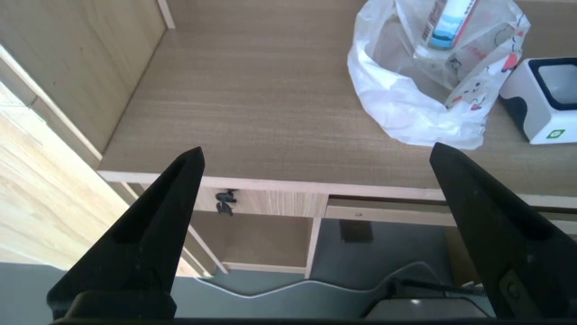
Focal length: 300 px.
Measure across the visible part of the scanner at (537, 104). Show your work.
True span ~ 12.4 cm
Edge pixels: (537, 58), (537, 144)
Span in pixels = 144 - 58 = 86 px
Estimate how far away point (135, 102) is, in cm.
45.7
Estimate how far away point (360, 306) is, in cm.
95.5
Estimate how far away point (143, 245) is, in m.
0.081
